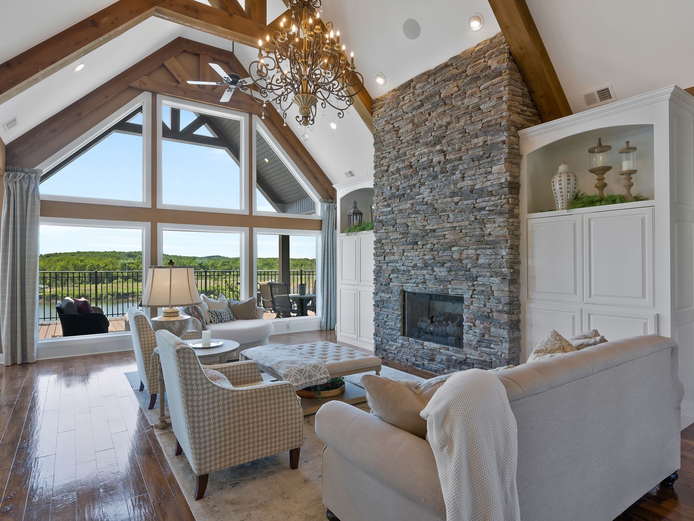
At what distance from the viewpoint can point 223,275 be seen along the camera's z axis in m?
7.15

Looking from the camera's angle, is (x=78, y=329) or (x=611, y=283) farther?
(x=78, y=329)

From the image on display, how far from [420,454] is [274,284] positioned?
21.0 ft

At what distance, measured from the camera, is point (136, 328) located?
144 inches

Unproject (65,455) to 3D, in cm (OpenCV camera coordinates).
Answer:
(-194, 134, 279)

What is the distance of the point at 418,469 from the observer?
1503mm

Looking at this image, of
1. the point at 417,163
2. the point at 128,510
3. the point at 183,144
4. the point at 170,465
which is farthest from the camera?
the point at 183,144

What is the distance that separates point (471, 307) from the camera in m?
4.60

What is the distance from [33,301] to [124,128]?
9.23 ft

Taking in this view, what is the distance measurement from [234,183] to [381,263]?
3.13 metres

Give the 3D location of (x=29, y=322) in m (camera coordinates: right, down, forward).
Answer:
(-4.17, 0.81, 5.32)

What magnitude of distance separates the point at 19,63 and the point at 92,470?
3.47m

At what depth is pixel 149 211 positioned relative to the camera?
632 centimetres

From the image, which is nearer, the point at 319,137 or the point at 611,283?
the point at 611,283

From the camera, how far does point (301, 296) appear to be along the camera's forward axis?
8.05 meters

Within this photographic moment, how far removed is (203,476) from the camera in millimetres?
2311

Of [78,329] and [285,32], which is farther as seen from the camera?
[78,329]

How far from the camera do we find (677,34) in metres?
3.42

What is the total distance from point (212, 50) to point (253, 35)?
96.2 inches

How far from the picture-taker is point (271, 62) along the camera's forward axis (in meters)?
6.79

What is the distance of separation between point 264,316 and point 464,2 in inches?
227

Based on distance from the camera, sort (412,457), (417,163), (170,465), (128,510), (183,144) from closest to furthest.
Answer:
(412,457)
(128,510)
(170,465)
(417,163)
(183,144)

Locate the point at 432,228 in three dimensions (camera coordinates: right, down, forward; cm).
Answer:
(102, -38, 503)
